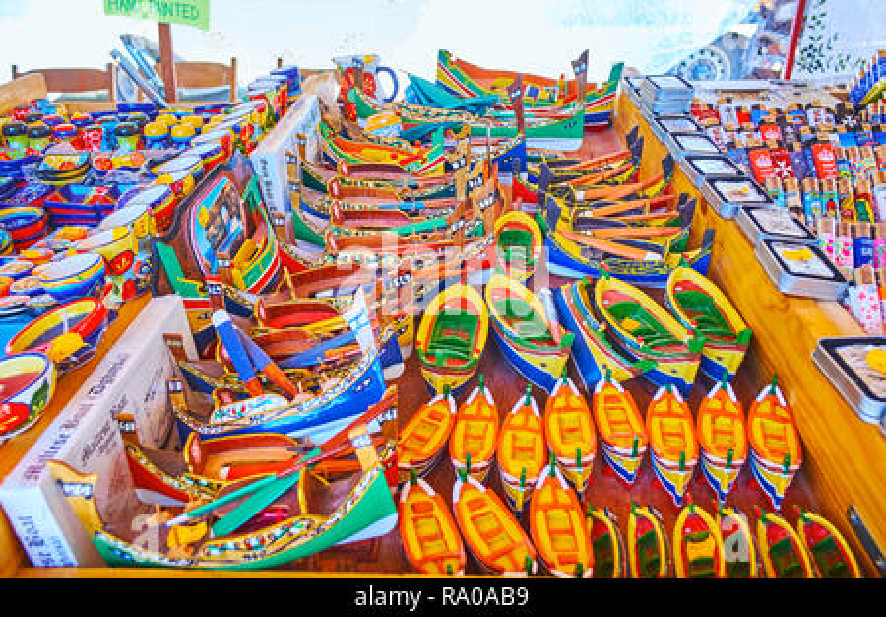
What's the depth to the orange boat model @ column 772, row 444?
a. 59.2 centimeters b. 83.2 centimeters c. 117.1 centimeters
a
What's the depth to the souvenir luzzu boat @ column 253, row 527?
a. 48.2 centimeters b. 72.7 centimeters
a
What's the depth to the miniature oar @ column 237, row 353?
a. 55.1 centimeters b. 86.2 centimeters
a
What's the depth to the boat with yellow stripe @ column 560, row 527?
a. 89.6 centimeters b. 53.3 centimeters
b
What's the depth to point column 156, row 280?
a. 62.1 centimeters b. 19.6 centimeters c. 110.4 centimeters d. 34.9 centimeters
a
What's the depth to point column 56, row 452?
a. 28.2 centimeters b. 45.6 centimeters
b
